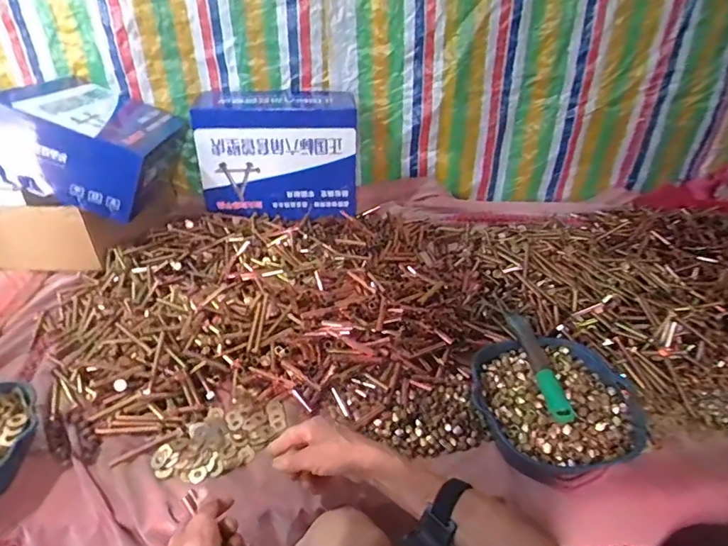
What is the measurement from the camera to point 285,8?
3.822 feet

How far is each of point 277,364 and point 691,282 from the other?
91.6cm

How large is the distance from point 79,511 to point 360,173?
3.559 feet

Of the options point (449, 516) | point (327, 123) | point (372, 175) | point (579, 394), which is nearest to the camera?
point (449, 516)

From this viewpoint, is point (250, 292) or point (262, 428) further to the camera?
point (250, 292)

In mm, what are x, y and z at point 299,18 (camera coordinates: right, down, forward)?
(-156, -619, 1187)

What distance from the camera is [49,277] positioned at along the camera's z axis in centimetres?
110.0

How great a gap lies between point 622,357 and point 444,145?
773 millimetres

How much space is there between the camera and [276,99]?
1.212 m

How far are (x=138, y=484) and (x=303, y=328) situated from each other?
1.100 ft

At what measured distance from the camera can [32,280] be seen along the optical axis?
108.8cm

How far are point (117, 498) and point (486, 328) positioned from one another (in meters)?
0.670

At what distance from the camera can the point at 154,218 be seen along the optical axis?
1.273 m

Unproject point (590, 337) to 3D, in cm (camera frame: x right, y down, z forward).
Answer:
(42.4, 12.1, 91.5)

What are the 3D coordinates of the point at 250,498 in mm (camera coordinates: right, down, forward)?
(-155, 310, 670)

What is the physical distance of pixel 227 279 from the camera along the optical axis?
1.007 meters

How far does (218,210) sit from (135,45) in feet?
1.441

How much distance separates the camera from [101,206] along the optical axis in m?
1.010

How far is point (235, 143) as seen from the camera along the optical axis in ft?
3.897

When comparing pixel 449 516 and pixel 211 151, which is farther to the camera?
pixel 211 151

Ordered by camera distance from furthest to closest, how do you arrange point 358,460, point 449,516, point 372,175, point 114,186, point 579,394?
1. point 372,175
2. point 114,186
3. point 579,394
4. point 358,460
5. point 449,516

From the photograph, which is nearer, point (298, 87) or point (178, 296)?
point (178, 296)

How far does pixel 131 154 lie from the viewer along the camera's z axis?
1001 mm
